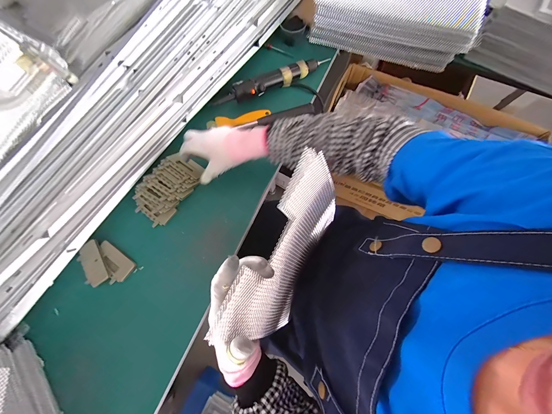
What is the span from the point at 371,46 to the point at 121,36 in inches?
21.81

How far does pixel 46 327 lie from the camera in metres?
0.469

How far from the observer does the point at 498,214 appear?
188mm

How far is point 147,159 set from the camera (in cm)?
50.2

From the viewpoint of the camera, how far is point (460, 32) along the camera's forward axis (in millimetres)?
467

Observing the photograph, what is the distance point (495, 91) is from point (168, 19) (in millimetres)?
908

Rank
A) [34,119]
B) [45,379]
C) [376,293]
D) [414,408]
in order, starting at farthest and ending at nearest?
[45,379]
[34,119]
[376,293]
[414,408]

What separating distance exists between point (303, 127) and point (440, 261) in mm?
277

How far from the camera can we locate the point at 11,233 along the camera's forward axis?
0.412m

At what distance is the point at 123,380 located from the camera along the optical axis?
53.3 centimetres

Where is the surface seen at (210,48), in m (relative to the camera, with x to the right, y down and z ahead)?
(-0.142, -0.346, 0.511)

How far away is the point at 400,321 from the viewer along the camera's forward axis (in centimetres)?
21.7

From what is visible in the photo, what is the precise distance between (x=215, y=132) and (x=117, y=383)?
1.931 ft

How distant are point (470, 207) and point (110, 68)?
0.629 m

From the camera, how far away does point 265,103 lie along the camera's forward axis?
551 millimetres

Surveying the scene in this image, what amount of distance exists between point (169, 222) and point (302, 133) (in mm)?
325

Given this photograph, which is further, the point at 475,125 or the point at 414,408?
the point at 475,125

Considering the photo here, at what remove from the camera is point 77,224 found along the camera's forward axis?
1.410 feet

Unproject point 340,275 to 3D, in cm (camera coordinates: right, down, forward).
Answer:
(9.5, 10.1, 34.3)

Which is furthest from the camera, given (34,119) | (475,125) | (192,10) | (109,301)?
(475,125)

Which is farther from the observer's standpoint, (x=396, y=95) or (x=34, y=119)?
(x=396, y=95)

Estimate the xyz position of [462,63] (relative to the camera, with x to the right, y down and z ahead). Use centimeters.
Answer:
(45.4, -34.8, 56.9)
